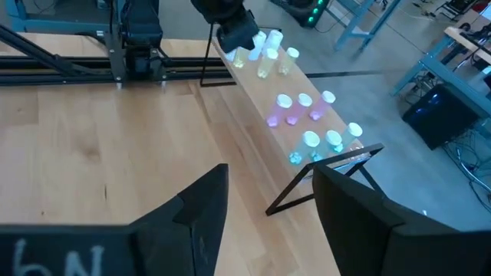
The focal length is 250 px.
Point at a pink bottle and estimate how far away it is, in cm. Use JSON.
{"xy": [321, 106], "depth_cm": 49.5}
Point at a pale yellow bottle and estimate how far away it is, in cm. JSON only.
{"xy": [268, 60], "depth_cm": 52.1}
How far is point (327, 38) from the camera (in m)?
3.51
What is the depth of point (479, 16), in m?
3.04
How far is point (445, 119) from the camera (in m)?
2.44
